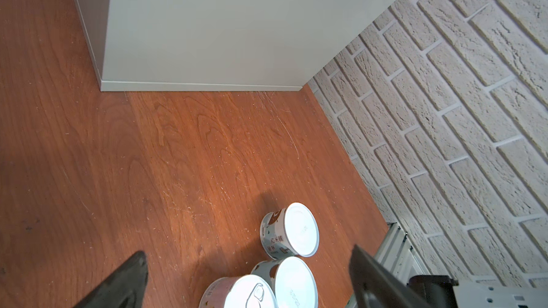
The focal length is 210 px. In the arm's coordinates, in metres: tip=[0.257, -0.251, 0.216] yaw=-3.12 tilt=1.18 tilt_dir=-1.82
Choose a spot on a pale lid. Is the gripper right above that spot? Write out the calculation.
Pale lid: pixel (249, 298)
Going straight down, the gripper lands at: (148, 287)
Offset right in the image ≈ 0.099 m
Offset up in the image ≈ -0.010 m
Image right, in the arm's axes = (cos(yaw), sin(yaw)) = (cos(-3.12), sin(-3.12)) = (-1.000, -0.022)
Image up, in the arm's axes = (-sin(yaw), cos(yaw)) = (0.022, -1.000)
Move = offset right × image right + offset up × image up = 0.099 × (-1.000, -0.022) + (-0.010) × (0.022, -1.000) = (-0.099, 0.008) m
Target = tip + move = (0.257, -0.251) + (-0.099, 0.008) = (0.158, -0.243) m
Length of the move = √((-0.099)² + 0.008²) = 0.099 m
Lined up (within 0.02 m)? 0.099 ≥ 0.02, so no
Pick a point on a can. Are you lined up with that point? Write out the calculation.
Can: pixel (288, 232)
Going straight down, the gripper lands at: (148, 287)
Offset right in the image ≈ 0.165 m
Offset up in the image ≈ 0.064 m
Image right, in the arm's axes = (cos(yaw), sin(yaw)) = (cos(-3.12), sin(-3.12)) = (-1.000, -0.022)
Image up, in the arm's axes = (-sin(yaw), cos(yaw)) = (0.022, -1.000)
Move = offset right × image right + offset up × image up = 0.165 × (-1.000, -0.022) + 0.064 × (0.022, -1.000) = (-0.164, -0.068) m
Target = tip + move = (0.257, -0.251) + (-0.164, -0.068) = (0.093, -0.319) m
Length of the move = √((-0.164)² + (-0.068)²) = 0.178 m
Lined up (within 0.02 m)? 0.178 ≥ 0.02, so no
